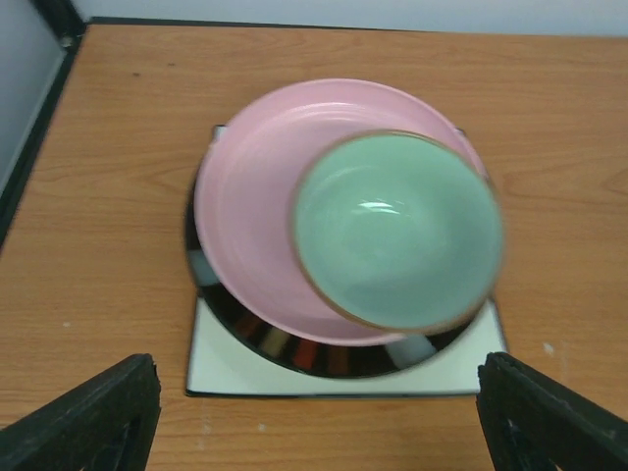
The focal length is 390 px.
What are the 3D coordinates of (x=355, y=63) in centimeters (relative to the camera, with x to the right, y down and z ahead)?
(4.7, -18.1, 40.0)

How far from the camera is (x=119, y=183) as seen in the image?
0.334 metres

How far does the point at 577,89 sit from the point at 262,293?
0.384m

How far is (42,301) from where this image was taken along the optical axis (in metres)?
0.288

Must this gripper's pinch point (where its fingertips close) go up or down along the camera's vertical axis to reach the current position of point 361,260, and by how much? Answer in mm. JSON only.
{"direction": "up", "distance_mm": 20}

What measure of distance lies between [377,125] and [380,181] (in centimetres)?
7.9

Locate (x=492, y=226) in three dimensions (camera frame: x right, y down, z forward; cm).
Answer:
(10.2, -0.6, 21.4)

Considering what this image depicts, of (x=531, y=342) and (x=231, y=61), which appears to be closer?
(x=531, y=342)

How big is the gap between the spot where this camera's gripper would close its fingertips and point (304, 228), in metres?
0.128

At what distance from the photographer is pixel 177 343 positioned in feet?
0.905

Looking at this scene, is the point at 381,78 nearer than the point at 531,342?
No

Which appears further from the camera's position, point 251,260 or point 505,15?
point 505,15

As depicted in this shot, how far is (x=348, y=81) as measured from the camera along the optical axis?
29.6 centimetres

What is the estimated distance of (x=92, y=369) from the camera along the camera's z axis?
26.8 centimetres

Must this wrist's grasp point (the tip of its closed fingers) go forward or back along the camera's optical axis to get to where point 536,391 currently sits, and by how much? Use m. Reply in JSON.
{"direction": "back", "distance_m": 0.025}

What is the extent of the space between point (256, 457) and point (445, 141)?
0.256 m

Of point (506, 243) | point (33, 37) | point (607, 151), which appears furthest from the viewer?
point (33, 37)

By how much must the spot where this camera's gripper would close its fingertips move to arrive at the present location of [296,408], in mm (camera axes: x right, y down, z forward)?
(-11, 82, 164)

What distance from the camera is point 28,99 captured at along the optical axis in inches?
16.32

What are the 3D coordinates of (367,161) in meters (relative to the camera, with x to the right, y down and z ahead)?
(0.035, -0.047, 0.238)

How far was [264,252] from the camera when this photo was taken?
0.264 meters

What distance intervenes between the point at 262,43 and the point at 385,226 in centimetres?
27.9

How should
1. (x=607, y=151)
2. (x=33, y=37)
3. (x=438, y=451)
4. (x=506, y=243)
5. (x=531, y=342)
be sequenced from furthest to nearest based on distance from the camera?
(x=33, y=37) → (x=607, y=151) → (x=506, y=243) → (x=531, y=342) → (x=438, y=451)

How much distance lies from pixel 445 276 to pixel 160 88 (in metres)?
0.328

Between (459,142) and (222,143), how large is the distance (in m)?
0.173

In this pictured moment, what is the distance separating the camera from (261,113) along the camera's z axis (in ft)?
0.948

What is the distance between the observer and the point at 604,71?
40.0 centimetres
